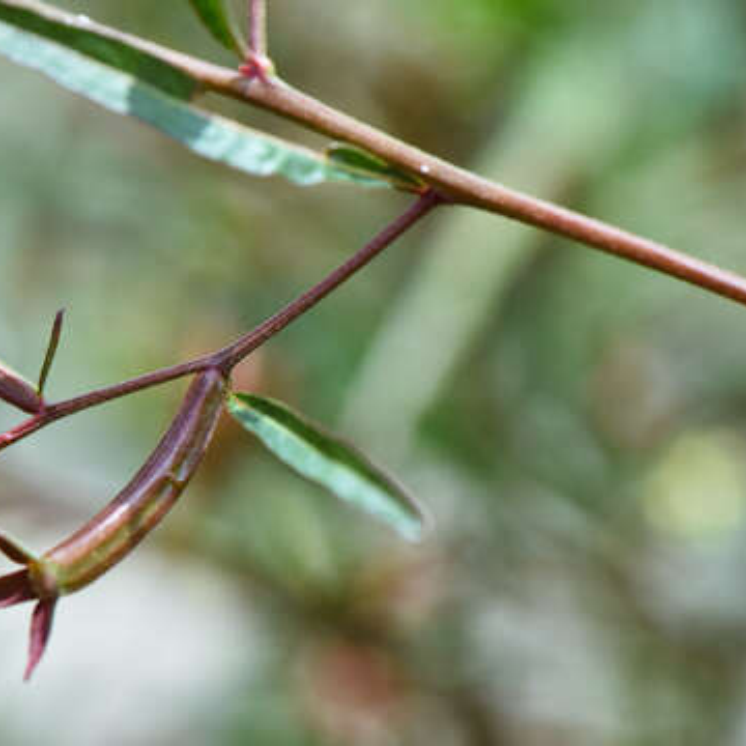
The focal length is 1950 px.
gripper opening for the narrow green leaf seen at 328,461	0.3 cm
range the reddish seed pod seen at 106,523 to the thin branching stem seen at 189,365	1.2 cm
